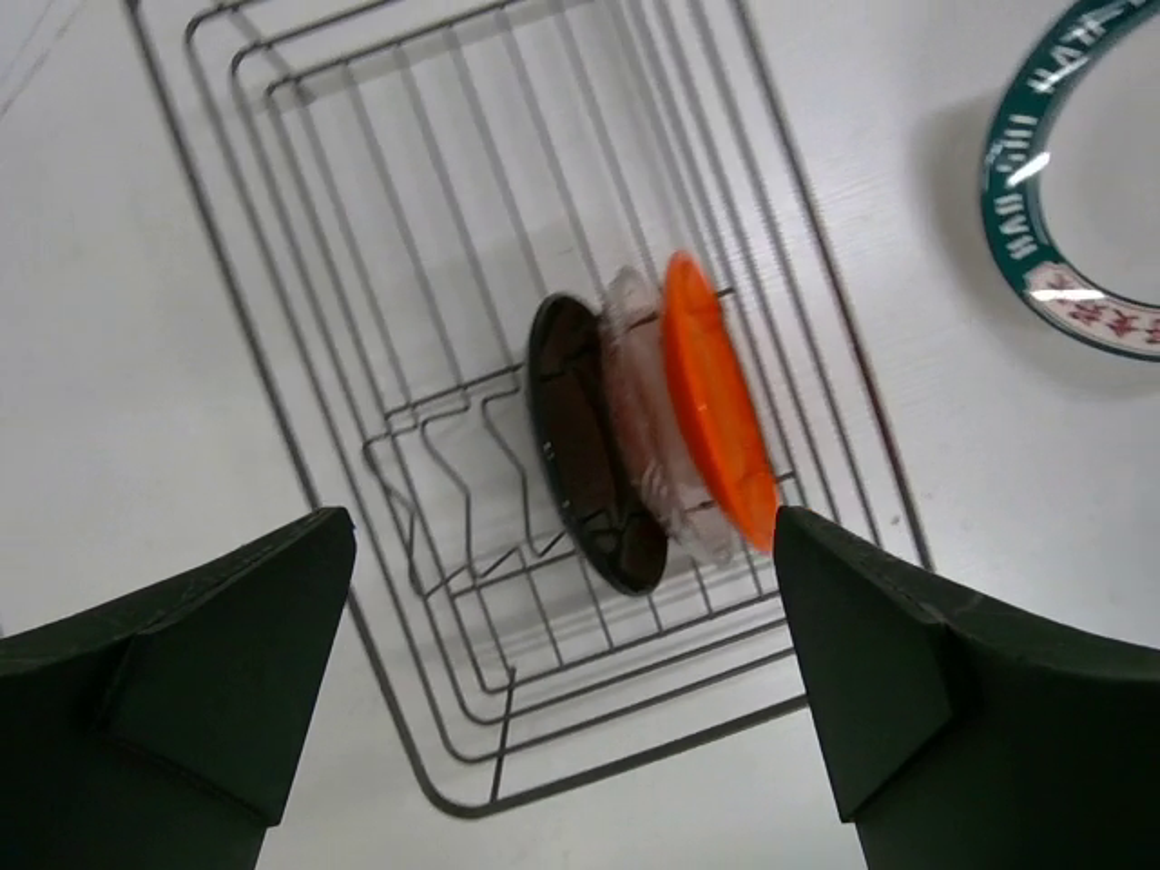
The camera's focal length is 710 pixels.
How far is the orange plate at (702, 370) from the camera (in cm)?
31.1
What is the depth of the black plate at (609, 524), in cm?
32.0
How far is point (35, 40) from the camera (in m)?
0.40
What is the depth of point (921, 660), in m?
0.09
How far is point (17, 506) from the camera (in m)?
0.42
